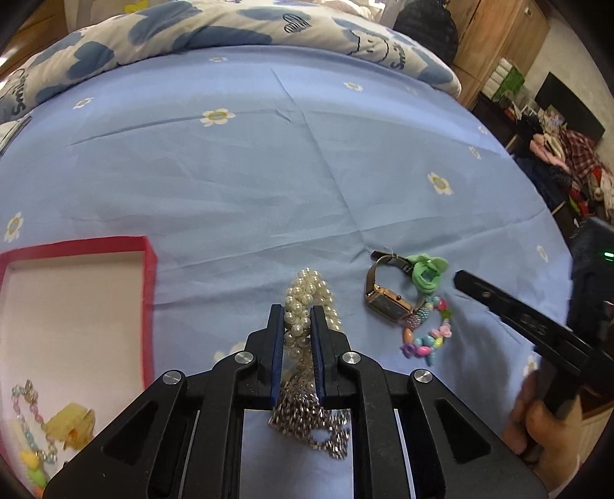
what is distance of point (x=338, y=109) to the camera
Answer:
Estimated at 33.8 cm.
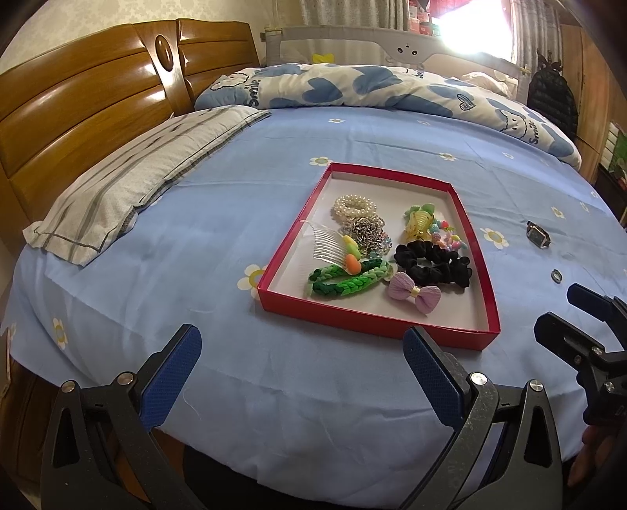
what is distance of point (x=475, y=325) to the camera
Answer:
Estimated at 18.1 cm.
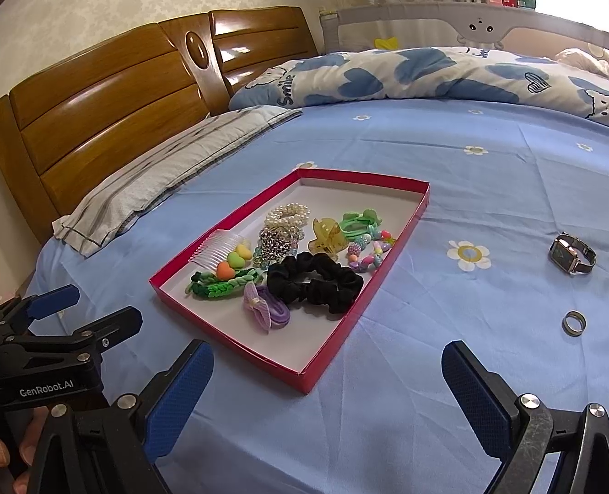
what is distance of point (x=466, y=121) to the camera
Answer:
Estimated at 55.9 cm.
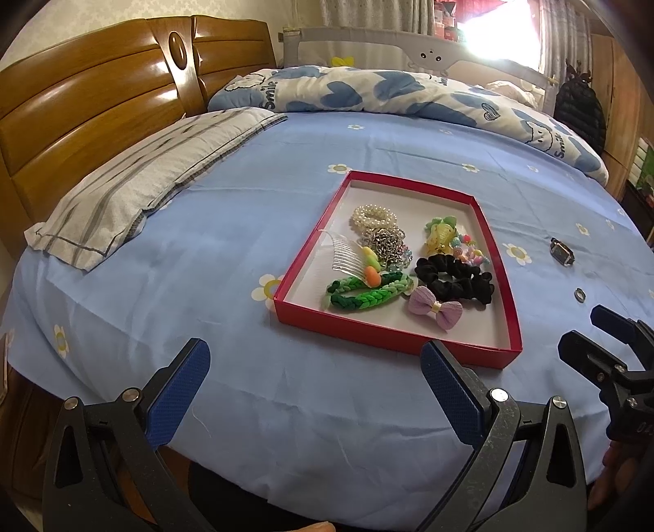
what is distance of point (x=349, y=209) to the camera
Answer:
Estimated at 34.6 cm.
